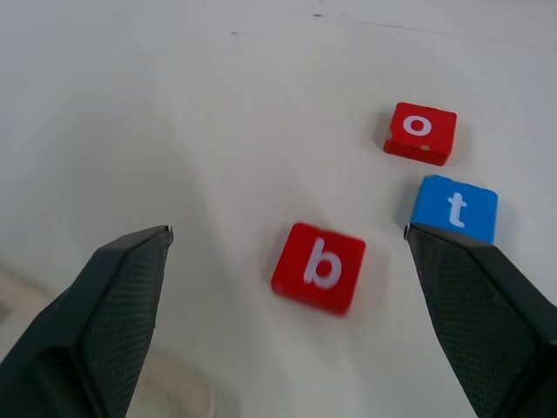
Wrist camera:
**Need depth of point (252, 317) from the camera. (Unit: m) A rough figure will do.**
0.14

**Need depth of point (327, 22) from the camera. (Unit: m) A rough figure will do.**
0.26

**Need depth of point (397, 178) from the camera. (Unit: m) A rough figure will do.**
0.17

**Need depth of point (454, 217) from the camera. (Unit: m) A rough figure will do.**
0.15

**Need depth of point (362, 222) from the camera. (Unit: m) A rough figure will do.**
0.16

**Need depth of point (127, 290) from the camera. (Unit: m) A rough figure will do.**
0.07

